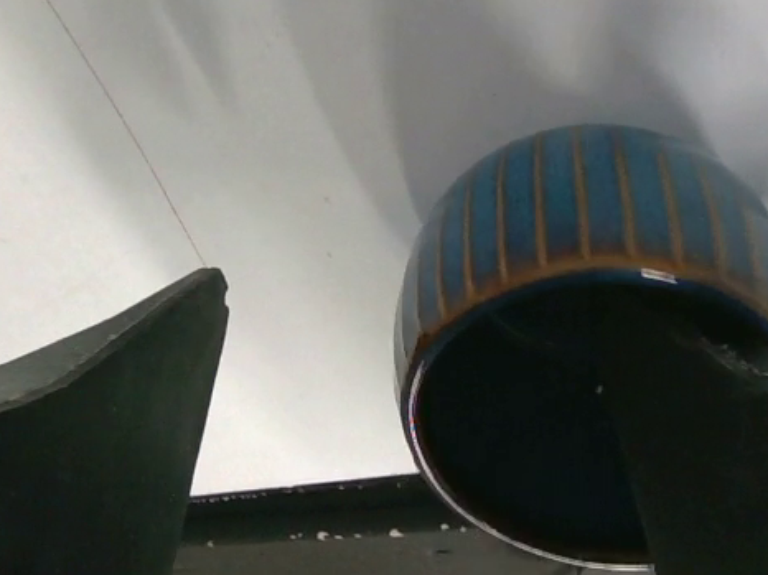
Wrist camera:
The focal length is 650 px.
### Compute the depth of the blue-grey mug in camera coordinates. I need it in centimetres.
11.0

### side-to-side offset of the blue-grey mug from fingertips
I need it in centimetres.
2.8 right

